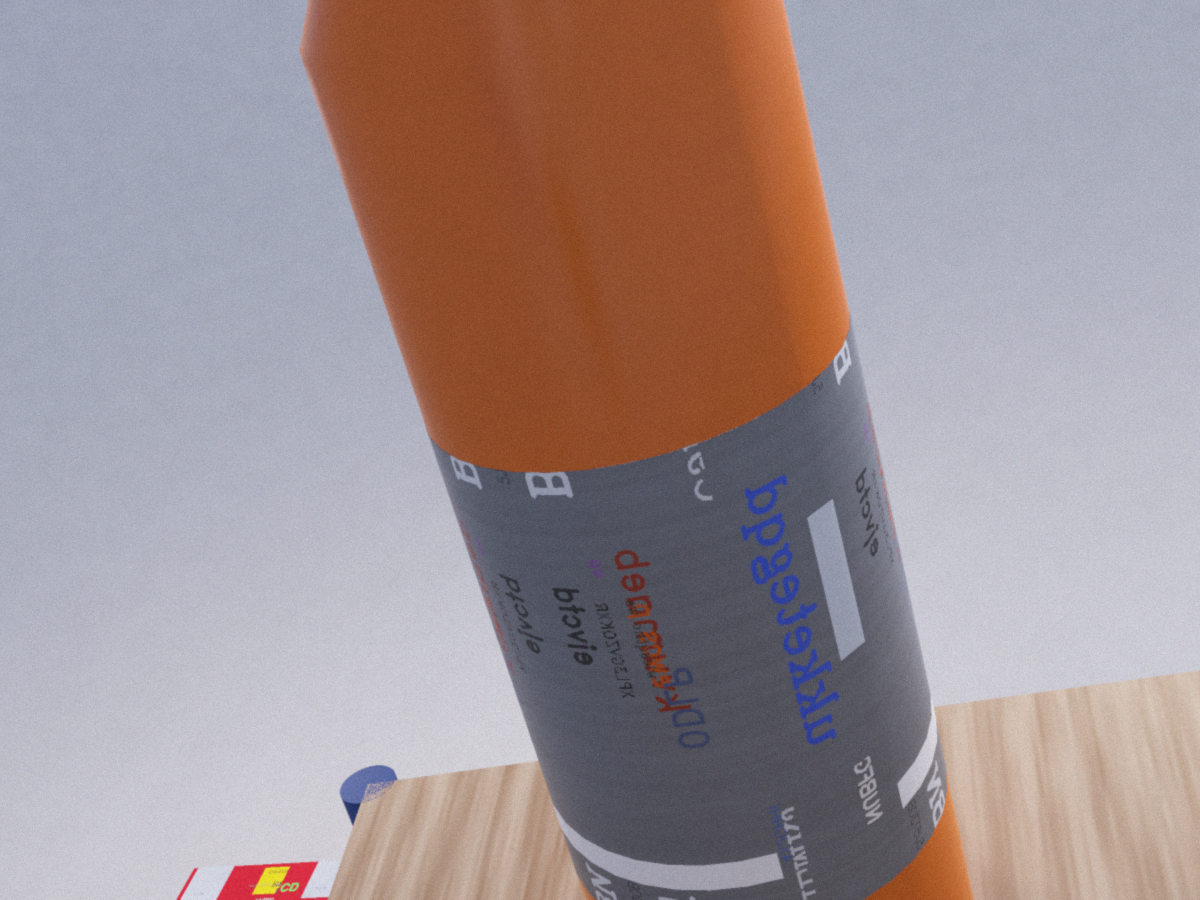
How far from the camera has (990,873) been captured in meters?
0.435

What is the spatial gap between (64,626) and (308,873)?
51.3 cm

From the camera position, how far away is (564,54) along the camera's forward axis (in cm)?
29.4

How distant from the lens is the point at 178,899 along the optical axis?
95.7cm

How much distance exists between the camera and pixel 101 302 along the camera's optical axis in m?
2.051

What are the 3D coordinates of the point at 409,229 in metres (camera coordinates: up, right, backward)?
(0.039, -0.033, -0.319)

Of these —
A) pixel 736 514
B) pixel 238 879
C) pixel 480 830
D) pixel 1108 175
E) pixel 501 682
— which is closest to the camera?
pixel 736 514

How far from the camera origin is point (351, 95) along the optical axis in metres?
0.311

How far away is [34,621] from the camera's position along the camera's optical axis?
140.4 centimetres

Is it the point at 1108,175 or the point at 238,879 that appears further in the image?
the point at 1108,175

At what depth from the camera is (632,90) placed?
299 millimetres

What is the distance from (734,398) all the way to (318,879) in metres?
0.678

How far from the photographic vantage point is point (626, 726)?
358mm

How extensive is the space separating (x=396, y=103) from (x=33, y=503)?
1385 mm

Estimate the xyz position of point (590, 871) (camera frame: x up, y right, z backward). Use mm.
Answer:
(-92, -2, -395)

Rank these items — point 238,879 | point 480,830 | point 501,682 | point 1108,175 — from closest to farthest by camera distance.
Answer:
point 480,830 → point 238,879 → point 501,682 → point 1108,175

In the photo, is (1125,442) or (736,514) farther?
(1125,442)

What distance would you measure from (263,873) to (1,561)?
65.6 cm

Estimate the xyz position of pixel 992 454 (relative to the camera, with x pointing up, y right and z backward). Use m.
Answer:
(-0.003, 0.271, -1.256)

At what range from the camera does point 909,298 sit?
59.58 inches

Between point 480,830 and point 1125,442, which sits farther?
point 1125,442

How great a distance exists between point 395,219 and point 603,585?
0.079 m

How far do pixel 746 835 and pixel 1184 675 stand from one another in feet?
0.559
